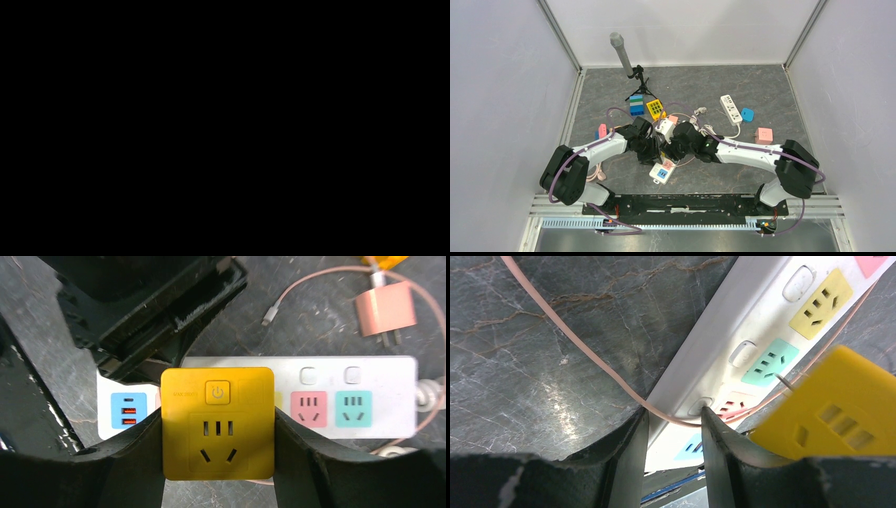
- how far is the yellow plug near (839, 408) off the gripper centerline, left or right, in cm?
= right: 7
